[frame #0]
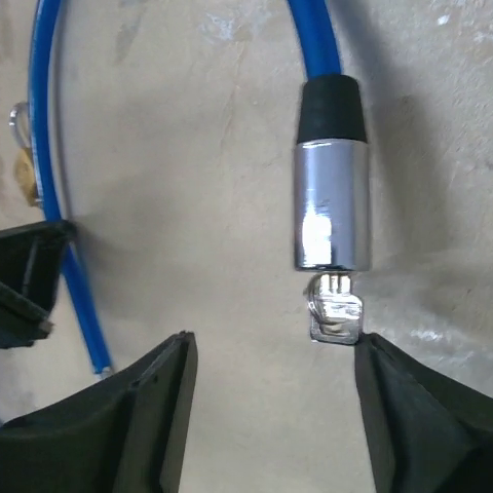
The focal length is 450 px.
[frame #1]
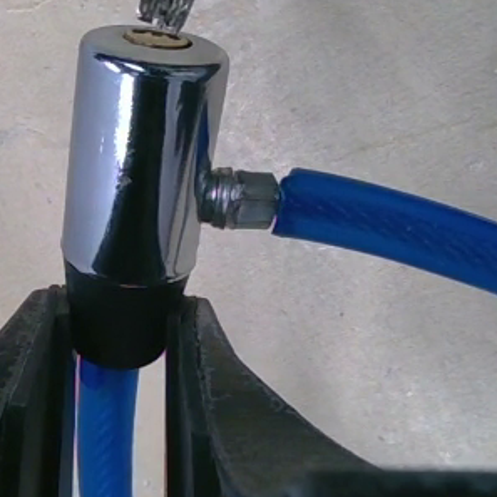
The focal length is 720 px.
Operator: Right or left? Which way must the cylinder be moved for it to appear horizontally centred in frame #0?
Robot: Left.
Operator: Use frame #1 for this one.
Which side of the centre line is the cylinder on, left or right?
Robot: Left.
